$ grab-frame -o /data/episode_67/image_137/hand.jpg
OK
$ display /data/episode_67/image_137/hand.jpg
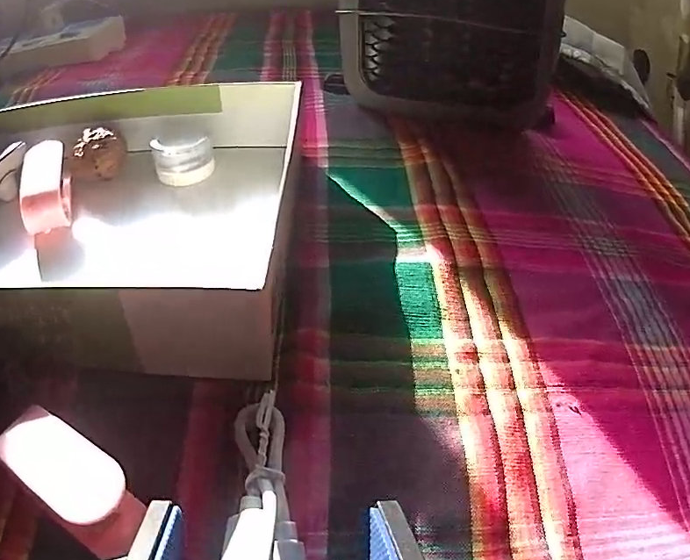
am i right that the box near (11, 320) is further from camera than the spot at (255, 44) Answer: no
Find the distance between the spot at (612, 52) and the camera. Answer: roughly 378 millimetres
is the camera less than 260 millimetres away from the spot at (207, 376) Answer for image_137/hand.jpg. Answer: yes
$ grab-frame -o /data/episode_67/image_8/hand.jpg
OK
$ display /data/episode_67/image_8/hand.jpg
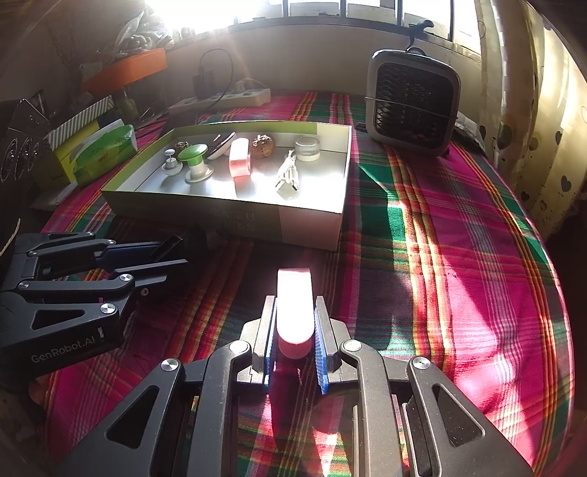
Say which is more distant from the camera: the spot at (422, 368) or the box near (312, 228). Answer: the box near (312, 228)
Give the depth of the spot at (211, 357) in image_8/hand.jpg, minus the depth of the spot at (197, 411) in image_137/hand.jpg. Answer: -72 millimetres
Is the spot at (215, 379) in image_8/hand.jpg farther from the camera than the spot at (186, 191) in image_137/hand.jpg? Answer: no
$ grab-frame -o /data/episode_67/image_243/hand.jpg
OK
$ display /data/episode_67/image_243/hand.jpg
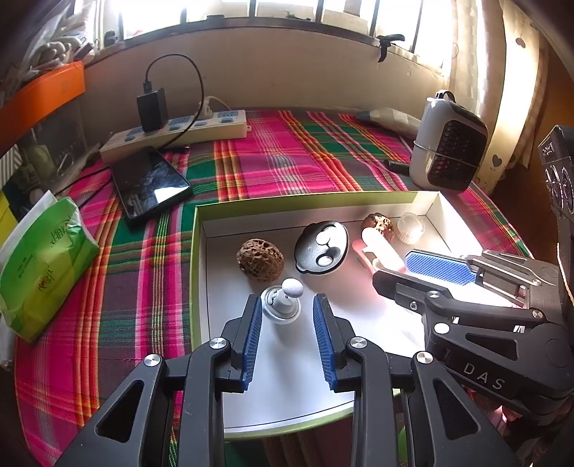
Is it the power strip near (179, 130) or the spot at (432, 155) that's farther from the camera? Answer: the power strip near (179, 130)
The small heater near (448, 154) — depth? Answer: roughly 210 millimetres
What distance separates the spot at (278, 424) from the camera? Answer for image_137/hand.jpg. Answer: roughly 138 millimetres
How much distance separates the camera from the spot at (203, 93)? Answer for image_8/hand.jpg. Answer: roughly 410 millimetres
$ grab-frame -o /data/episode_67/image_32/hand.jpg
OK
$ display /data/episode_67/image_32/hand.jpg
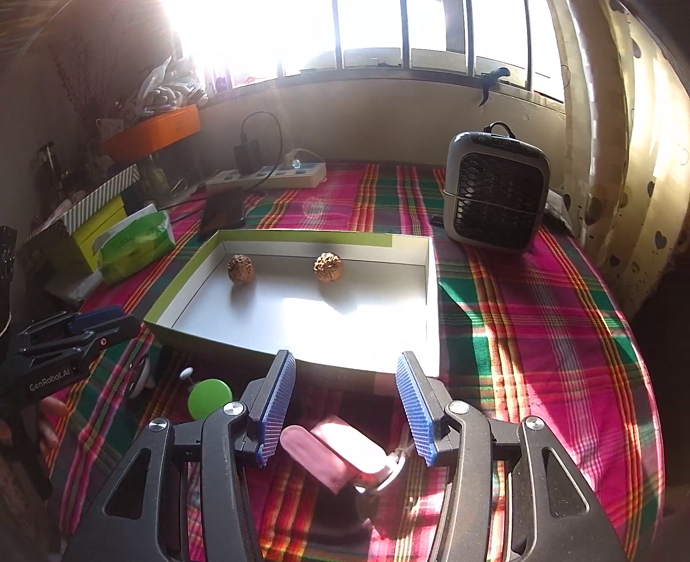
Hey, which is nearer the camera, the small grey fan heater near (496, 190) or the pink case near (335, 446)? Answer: the pink case
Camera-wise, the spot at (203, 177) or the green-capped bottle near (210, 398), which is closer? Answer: the green-capped bottle near (210, 398)
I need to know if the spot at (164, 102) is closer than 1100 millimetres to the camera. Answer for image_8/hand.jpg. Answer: yes
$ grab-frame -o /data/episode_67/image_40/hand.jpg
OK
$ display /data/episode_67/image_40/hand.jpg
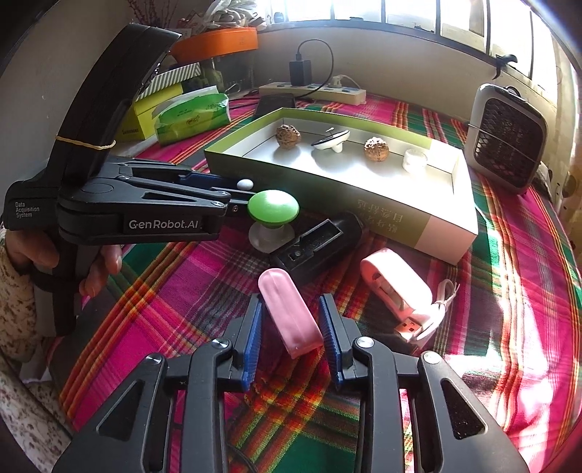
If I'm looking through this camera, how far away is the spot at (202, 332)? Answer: roughly 121 millimetres
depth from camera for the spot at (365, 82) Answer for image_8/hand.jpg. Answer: roughly 434 millimetres
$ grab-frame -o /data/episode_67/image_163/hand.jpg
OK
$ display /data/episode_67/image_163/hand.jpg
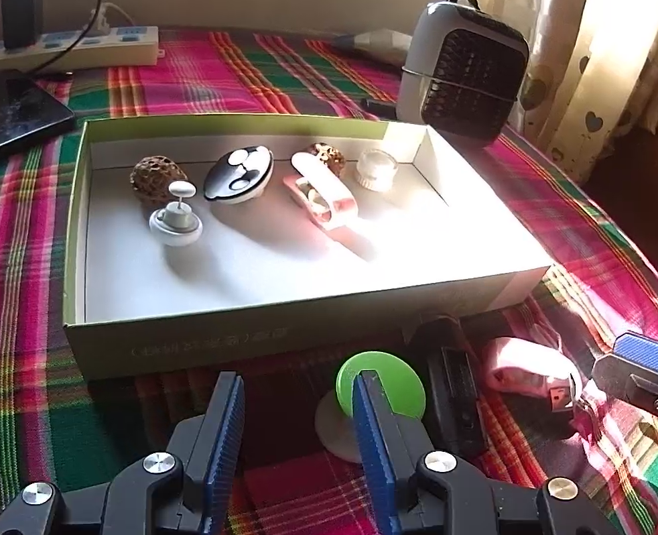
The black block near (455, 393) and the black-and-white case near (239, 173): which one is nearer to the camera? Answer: the black block
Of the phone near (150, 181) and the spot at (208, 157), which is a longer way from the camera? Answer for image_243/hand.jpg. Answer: the spot at (208, 157)
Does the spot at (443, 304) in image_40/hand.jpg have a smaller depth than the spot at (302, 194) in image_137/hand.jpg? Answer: yes
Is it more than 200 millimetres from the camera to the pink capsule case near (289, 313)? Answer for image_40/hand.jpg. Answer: no
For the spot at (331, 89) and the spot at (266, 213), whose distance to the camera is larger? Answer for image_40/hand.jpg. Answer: the spot at (331, 89)
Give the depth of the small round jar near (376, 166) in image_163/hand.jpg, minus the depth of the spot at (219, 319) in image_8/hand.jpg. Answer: 140 millimetres
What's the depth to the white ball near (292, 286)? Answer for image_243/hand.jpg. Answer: roughly 117 millimetres
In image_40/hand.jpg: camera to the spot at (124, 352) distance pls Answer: roughly 110 millimetres
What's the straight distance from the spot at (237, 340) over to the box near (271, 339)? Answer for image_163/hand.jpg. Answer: roughly 15 millimetres
